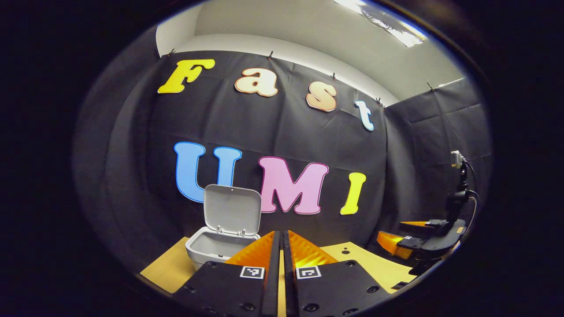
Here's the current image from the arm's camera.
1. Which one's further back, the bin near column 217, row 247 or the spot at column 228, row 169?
spot at column 228, row 169
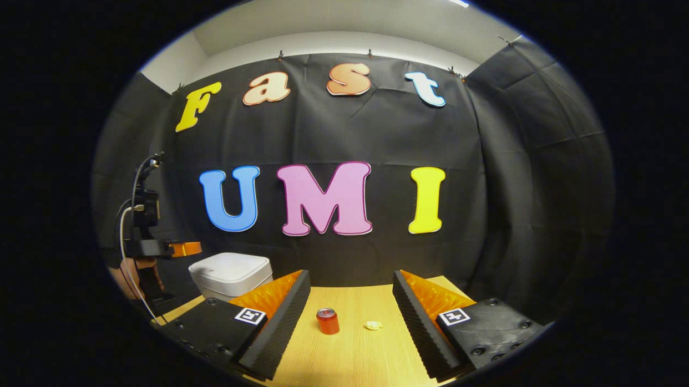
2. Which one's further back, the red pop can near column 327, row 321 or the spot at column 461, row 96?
spot at column 461, row 96
